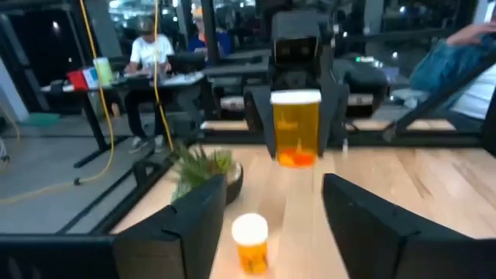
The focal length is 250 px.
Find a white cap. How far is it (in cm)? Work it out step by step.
Position in the image: (250, 227)
Edges: (232, 229), (267, 229)
Span in the image = 267 - 232 = 35 px
Real span: about 4.5 cm
Depth = focal length * real span / span in the image = 250 * 4.5 / 35 = 32.1 cm
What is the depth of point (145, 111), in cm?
305.6
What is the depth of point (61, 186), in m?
2.09
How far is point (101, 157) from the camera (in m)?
2.51
